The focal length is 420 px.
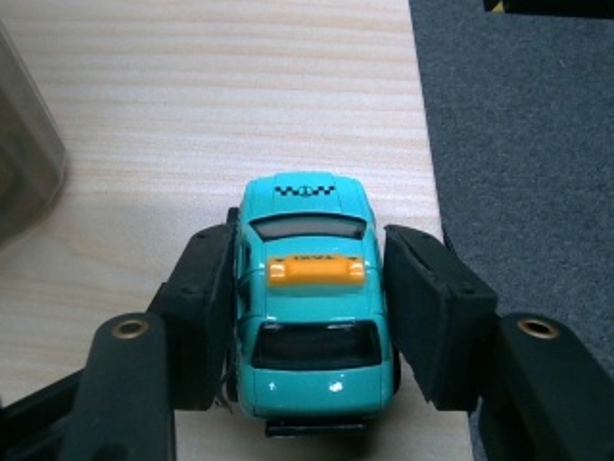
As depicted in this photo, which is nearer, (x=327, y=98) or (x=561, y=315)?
(x=327, y=98)

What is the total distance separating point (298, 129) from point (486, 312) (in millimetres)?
94

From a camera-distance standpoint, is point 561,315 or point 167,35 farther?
point 561,315

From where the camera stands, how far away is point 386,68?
0.162 meters

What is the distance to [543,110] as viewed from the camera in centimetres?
100.6

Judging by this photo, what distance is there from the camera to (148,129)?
0.458ft

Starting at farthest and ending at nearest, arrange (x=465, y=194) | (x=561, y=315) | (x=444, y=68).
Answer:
(x=444, y=68) > (x=465, y=194) > (x=561, y=315)

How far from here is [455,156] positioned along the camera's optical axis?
3.058 ft

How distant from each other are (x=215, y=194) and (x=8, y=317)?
68 millimetres

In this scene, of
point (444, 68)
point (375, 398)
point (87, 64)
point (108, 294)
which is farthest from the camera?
point (444, 68)

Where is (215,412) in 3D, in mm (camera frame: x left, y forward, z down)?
(22, 97, 43)

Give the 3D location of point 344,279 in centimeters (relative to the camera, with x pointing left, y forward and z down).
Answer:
(-0.7, 8.4, 1.0)

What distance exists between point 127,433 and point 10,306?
9.0 centimetres

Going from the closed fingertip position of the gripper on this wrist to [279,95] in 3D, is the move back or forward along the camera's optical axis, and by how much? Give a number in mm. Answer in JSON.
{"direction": "forward", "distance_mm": 39}

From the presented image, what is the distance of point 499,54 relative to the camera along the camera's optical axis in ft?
3.528

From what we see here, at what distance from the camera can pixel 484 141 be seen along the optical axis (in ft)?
3.136

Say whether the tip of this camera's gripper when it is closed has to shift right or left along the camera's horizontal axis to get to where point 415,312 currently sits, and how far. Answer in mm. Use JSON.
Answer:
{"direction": "right", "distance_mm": 21}

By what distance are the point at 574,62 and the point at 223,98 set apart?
1216 millimetres

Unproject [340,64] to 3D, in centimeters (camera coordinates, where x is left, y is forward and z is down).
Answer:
(-1.2, 16.0, -6.3)

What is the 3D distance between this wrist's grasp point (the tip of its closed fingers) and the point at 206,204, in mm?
39

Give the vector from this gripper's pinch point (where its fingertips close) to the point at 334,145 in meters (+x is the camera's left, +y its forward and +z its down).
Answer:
(-0.010, 0.031, -0.036)

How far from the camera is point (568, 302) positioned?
0.818 m

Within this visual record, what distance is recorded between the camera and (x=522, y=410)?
5.8cm

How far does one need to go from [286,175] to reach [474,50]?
114.7 centimetres

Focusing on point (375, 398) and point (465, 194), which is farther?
point (465, 194)

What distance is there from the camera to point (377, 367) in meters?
0.081

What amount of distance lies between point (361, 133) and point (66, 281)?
0.106 meters
